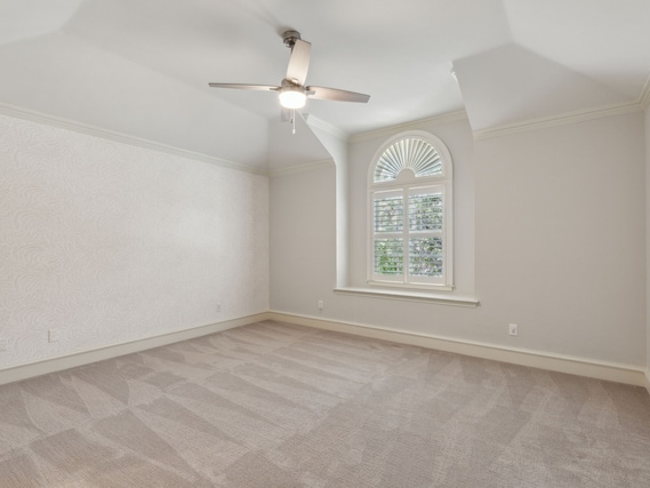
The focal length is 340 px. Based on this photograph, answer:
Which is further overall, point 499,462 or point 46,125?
point 46,125

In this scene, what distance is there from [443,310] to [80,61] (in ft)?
14.4

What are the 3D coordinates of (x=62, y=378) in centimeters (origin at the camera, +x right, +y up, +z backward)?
(-246, -126, -310)

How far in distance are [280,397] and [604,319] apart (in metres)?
3.02

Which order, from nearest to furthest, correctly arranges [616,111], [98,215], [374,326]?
[616,111] → [98,215] → [374,326]

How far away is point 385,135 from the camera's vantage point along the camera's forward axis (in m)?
4.80

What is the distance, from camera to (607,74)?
2733mm

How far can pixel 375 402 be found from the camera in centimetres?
269

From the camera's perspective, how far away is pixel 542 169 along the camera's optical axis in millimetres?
3417

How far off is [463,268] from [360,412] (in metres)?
2.44

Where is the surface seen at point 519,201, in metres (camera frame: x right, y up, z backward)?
(2.03, 0.44, -3.54)

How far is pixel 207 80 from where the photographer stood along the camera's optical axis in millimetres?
3426

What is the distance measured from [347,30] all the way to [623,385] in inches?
150

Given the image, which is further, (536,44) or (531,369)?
(531,369)

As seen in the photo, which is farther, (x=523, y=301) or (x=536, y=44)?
(x=523, y=301)

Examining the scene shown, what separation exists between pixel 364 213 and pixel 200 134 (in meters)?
2.50

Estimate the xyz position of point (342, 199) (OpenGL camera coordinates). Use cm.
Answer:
(26, 67, -506)

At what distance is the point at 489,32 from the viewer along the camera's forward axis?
2590mm

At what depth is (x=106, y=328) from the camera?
12.1ft

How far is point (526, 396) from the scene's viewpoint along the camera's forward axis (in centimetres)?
279

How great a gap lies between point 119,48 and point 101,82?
482 millimetres

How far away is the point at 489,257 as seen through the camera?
371 centimetres

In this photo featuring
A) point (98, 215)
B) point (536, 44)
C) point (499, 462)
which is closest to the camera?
point (499, 462)
